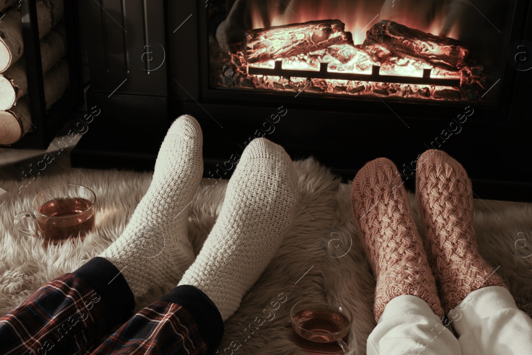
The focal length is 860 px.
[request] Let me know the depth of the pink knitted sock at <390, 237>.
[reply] About 1.18 m
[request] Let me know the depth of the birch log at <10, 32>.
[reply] About 1.41 m
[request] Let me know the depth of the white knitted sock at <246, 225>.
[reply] About 1.17 m
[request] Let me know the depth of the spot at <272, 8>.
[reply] About 1.48 m
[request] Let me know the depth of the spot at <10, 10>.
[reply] About 1.46 m
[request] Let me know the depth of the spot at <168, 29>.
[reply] About 1.47 m
